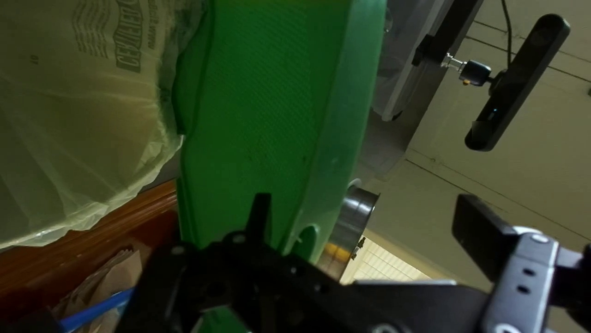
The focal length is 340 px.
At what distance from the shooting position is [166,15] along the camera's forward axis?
0.246m

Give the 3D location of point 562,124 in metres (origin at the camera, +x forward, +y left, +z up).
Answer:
(0.974, -0.761, 0.126)

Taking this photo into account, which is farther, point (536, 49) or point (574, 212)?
point (574, 212)

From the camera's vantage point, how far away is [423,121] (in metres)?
1.176

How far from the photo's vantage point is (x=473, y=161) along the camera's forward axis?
113.4cm

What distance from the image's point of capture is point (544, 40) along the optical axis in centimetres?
38.1

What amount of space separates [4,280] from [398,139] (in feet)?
3.739

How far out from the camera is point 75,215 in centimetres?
26.7

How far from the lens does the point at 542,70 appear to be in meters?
0.399

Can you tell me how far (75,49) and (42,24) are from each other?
0.084 feet

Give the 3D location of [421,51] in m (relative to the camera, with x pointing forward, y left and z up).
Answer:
(0.455, -0.166, 0.156)

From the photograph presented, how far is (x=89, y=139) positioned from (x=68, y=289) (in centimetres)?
22.1

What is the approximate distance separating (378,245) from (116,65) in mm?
790

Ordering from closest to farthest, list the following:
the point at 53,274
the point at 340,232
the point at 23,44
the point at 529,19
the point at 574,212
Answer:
the point at 23,44, the point at 53,274, the point at 340,232, the point at 529,19, the point at 574,212

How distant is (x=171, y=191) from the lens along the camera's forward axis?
1.613ft

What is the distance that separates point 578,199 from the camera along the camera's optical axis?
39.87 inches

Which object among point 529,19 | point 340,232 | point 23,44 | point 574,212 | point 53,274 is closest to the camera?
point 23,44

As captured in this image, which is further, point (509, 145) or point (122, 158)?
point (509, 145)

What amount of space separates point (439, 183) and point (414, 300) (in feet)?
3.951

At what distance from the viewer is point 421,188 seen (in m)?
1.142

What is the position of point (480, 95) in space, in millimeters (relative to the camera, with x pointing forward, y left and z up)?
(1055, -570, 224)

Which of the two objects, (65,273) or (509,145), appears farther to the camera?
(509,145)

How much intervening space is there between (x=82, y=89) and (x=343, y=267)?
0.486m
